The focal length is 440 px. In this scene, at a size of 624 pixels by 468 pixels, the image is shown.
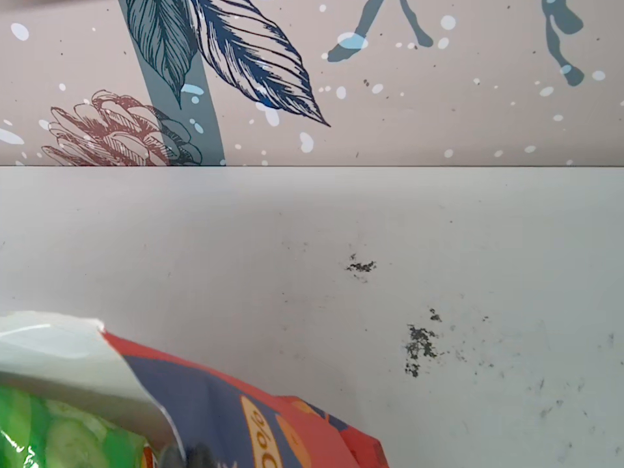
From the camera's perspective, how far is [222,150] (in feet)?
1.969

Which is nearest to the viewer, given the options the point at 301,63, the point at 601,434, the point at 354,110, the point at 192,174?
the point at 601,434

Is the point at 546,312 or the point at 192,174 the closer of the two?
the point at 546,312

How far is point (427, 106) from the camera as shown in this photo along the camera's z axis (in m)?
0.541

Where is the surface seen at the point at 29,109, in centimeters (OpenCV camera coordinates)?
(-41.4, -17.5, 56.0)

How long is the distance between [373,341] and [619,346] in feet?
0.614

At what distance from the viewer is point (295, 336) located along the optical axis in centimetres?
45.2

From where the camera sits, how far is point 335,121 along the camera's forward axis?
1.832 feet

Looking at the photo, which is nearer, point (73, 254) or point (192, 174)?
point (73, 254)

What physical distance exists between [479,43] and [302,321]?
309 mm

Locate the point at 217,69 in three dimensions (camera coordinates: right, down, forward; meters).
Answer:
(-0.113, -0.186, 0.512)

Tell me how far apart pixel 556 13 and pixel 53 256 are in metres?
0.589

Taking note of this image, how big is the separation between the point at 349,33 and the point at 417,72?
84 millimetres

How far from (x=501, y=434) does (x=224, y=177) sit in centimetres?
38.3

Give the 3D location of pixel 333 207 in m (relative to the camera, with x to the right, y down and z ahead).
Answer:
(0.019, -0.030, 0.545)

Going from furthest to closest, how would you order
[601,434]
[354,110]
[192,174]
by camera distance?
[192,174], [354,110], [601,434]

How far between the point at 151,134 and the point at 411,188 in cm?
34.4

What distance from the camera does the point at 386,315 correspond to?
465 mm

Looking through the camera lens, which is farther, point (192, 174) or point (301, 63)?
point (192, 174)

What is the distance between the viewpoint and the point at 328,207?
547mm

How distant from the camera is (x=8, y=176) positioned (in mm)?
611

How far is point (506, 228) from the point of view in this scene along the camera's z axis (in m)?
0.521

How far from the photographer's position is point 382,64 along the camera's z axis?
1.659ft
